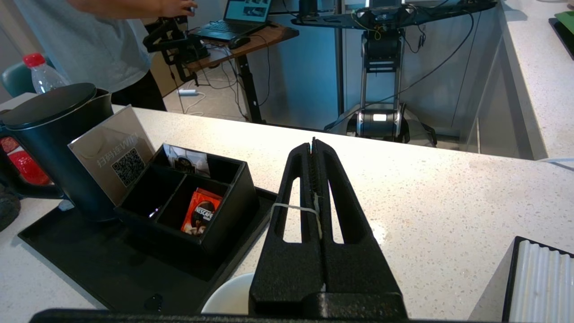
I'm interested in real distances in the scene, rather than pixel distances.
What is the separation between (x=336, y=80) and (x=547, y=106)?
113.9cm

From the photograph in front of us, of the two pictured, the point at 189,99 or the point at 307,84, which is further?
the point at 189,99

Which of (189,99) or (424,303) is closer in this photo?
(424,303)

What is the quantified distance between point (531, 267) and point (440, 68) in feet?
4.556

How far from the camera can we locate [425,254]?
0.350m

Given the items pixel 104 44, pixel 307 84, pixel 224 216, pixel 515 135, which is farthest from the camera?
pixel 307 84

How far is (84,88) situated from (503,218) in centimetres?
60.9

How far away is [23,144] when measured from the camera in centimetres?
38.6

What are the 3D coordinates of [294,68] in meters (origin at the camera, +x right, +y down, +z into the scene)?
(0.036, -0.544, 1.642)

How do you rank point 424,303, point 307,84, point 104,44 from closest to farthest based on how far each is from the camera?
point 424,303
point 104,44
point 307,84

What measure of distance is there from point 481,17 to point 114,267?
1.446m

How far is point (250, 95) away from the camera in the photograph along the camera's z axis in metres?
1.539

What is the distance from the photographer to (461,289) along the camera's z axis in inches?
12.37

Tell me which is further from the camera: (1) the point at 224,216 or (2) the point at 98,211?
(2) the point at 98,211

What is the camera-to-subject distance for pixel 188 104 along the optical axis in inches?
101.08

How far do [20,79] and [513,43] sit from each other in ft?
6.468

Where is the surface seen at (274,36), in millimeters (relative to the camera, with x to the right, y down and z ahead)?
(-58, -540, 1215)

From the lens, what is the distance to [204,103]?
2.522 m

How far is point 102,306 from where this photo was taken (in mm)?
368

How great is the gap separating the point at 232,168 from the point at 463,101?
4.605ft

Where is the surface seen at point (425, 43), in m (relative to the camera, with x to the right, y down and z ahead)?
(0.610, -0.536, 1.274)

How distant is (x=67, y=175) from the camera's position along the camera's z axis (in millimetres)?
410

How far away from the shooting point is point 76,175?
0.410 meters
